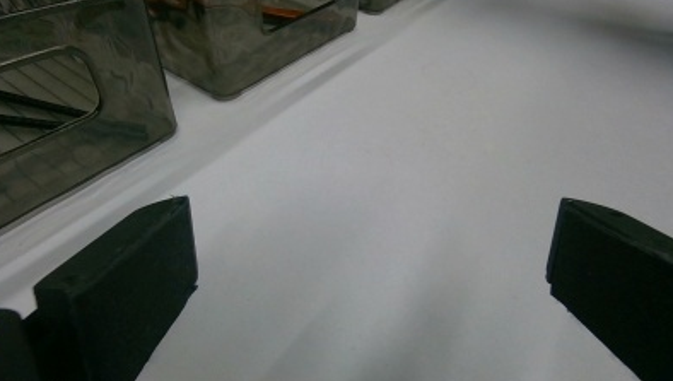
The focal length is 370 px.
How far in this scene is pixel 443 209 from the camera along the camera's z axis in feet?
0.603

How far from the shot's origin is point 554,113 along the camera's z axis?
249mm

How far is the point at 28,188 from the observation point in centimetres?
15.3

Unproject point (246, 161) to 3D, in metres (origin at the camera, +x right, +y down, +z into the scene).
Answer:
(-0.047, -0.015, 0.195)

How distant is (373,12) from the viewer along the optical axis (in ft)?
1.085

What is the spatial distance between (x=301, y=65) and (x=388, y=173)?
0.115 m

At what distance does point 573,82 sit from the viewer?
27.9cm

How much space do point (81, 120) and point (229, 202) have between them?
71mm

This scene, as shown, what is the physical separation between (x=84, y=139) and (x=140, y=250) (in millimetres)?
124

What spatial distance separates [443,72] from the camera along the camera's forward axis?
10.71 inches

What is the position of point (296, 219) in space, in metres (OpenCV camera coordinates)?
(-0.019, 0.013, 0.172)

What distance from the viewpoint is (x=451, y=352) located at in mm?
137

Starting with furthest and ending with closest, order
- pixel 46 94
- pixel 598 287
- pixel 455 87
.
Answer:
pixel 455 87
pixel 46 94
pixel 598 287

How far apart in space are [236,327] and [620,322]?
116mm

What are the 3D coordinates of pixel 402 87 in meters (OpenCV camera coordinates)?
(0.045, -0.070, 0.254)

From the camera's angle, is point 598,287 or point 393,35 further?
point 393,35

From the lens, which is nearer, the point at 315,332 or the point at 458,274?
the point at 315,332

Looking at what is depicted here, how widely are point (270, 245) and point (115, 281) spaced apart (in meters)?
0.100

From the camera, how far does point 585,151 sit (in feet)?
0.737

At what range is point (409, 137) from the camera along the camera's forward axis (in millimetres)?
219

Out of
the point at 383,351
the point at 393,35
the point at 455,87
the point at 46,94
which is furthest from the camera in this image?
the point at 393,35

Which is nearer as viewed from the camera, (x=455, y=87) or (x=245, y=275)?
(x=245, y=275)

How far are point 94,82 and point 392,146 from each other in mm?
147
